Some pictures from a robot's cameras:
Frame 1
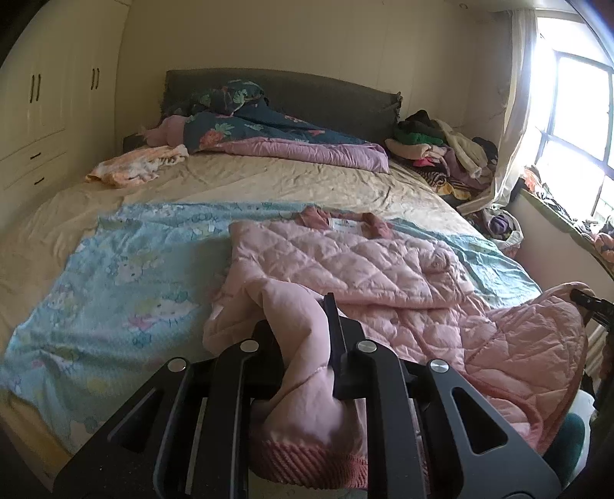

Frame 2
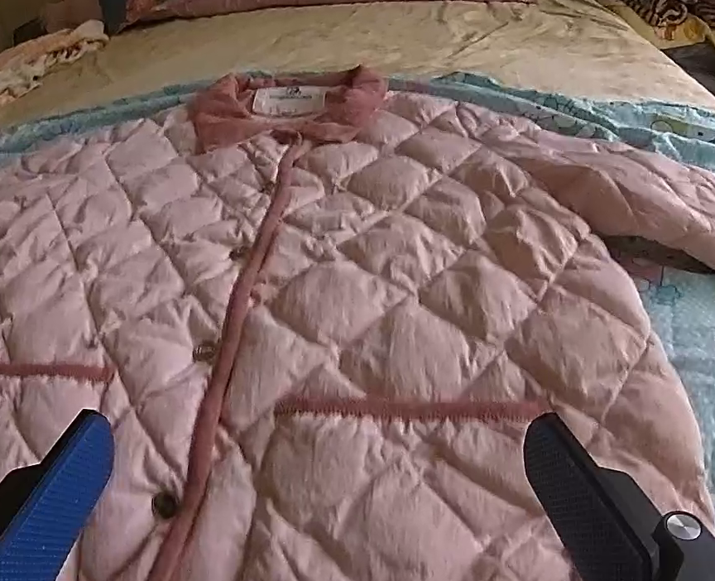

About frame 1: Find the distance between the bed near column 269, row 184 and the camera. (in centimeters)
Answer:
~84.7 cm
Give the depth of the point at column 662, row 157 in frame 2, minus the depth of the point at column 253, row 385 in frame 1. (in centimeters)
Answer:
37.6 cm
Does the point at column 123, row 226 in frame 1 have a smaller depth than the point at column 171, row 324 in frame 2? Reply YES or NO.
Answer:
NO
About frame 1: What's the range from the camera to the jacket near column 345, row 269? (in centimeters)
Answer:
~36.8 cm
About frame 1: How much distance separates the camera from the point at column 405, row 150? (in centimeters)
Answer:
~169.7 cm
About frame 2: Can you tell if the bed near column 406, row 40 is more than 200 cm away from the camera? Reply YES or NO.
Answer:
NO
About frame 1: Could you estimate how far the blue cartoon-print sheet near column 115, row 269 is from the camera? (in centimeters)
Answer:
~35.8 cm
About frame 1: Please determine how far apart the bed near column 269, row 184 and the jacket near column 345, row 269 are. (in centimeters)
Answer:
~58.1 cm
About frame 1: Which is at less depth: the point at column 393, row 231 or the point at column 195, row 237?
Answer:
the point at column 195, row 237
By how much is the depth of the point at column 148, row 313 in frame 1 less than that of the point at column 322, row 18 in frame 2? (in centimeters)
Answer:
74.6 cm
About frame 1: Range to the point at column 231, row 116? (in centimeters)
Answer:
~124.6 cm
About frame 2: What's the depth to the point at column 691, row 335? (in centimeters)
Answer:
~30.4 cm
